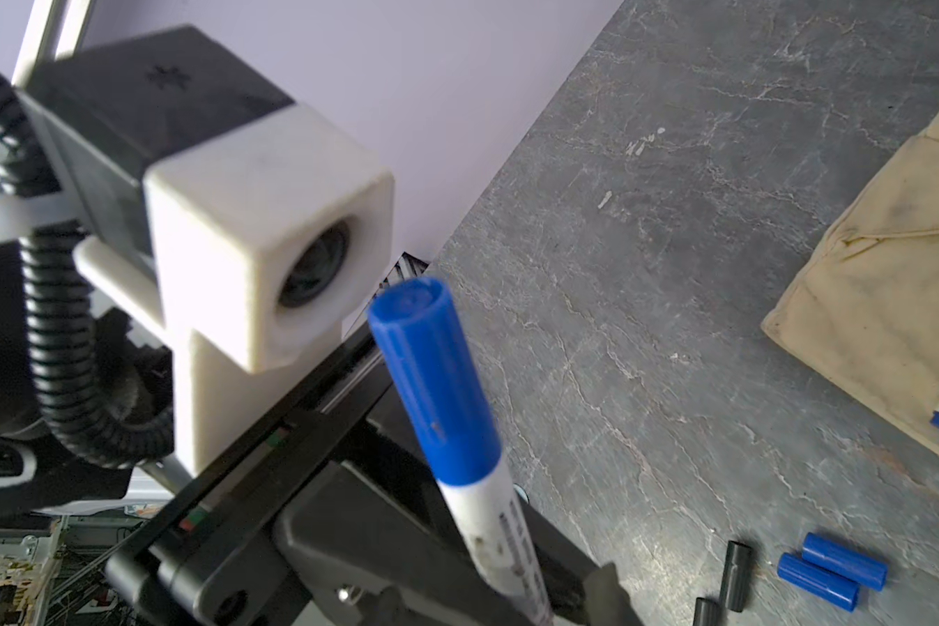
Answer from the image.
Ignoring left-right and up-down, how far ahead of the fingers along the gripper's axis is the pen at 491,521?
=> 1.0 centimeters
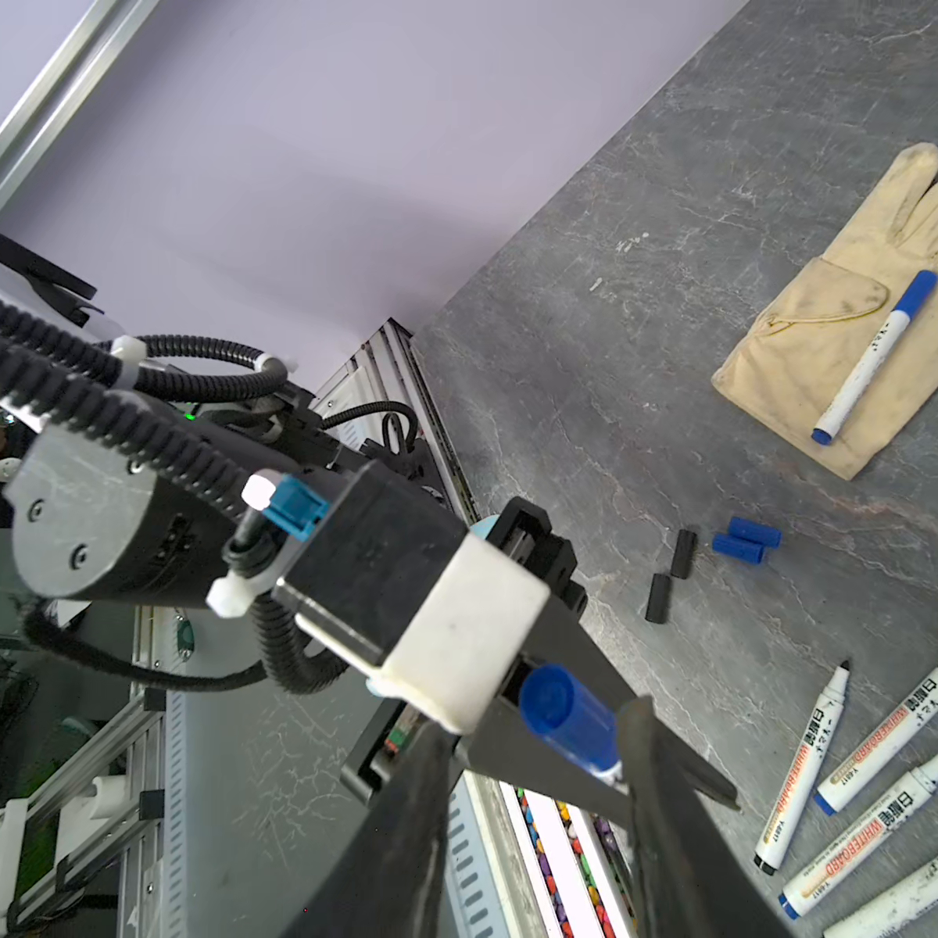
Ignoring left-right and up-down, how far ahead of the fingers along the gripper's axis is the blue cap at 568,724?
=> 2.2 centimeters
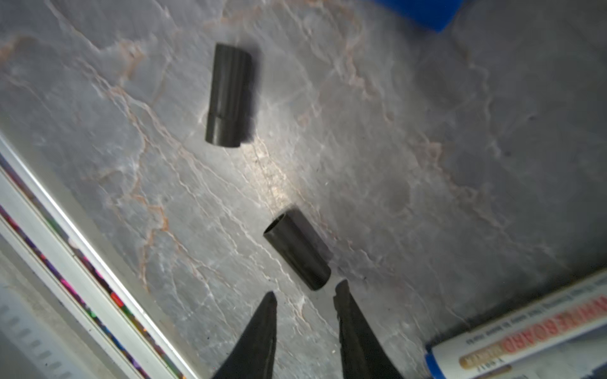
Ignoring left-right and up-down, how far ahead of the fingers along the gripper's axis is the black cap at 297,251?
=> 1.2 centimeters
